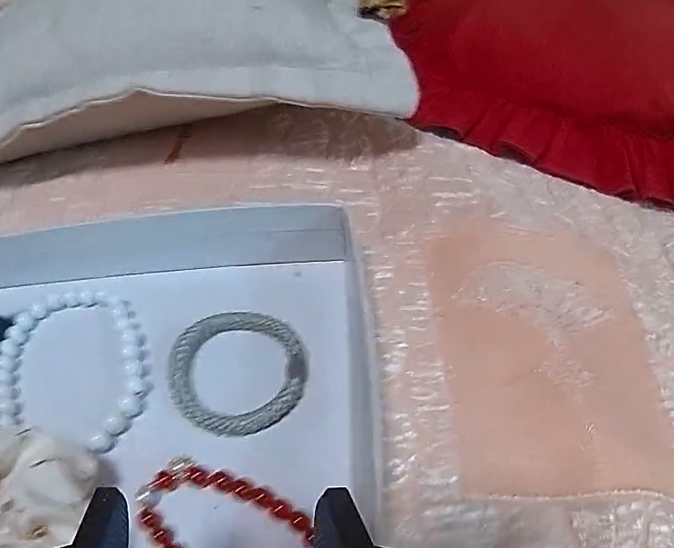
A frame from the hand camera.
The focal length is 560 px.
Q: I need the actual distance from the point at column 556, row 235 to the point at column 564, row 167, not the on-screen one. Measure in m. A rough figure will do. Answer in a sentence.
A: The actual distance between the point at column 556, row 235 and the point at column 564, row 167 is close to 0.06 metres.
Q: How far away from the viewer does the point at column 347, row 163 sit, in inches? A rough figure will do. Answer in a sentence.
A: Relative to the camera, the point at column 347, row 163 sits at a depth of 13 inches.
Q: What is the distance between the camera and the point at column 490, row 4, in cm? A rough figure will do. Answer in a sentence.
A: The camera is separated from the point at column 490, row 4 by 37 centimetres.
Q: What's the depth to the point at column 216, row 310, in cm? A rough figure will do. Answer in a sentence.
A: The estimated depth of the point at column 216, row 310 from the camera is 25 centimetres.
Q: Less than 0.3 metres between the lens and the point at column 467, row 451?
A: Yes.
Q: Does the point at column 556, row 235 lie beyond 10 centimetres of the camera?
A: Yes.
